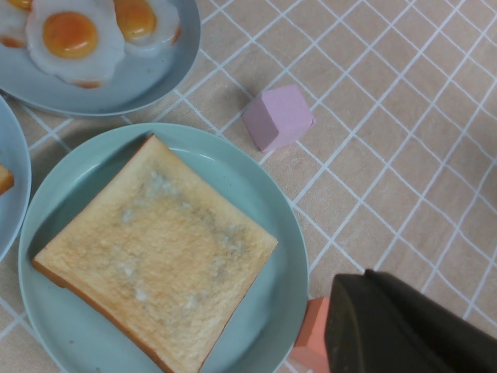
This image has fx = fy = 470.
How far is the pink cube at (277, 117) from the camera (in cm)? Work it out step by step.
Real span ≈ 4.7 cm
Endpoints: (249, 132), (306, 103)
Span in the image = √((306 − 249)² + (132 − 103)²) = 64 px
Distance = focal length × real span ÷ span in the image = 470 × 4.7 ÷ 64 = 34.5 cm
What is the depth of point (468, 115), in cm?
45.5
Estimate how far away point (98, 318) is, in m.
0.282
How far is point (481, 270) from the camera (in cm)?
38.5
